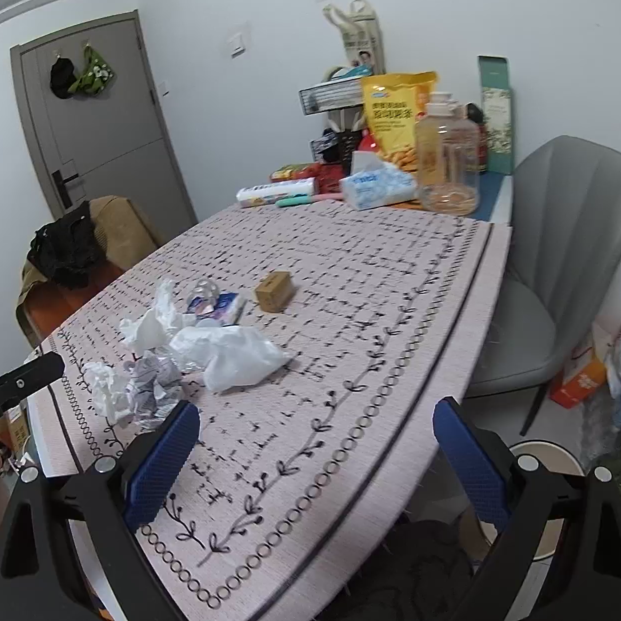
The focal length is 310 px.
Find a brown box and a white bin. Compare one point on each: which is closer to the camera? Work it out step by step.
Brown box: pixel (274, 291), depth ≈ 35.7 cm
White bin: pixel (550, 454), depth ≈ 42.4 cm
Comparison: 35.7 < 42.4
Closer to the camera: brown box
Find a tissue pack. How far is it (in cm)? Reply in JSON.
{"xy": [378, 186], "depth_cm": 55.5}
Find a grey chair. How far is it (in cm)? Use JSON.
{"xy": [565, 231], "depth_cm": 56.6}
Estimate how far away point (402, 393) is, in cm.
25.3
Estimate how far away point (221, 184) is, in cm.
160.9
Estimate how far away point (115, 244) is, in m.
0.746
